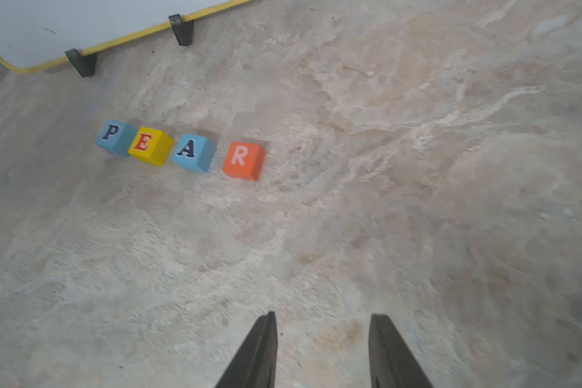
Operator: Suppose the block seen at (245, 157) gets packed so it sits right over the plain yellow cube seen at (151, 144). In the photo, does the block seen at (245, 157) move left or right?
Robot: Left
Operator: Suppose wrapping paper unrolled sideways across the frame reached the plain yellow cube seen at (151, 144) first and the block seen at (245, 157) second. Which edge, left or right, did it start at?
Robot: Left
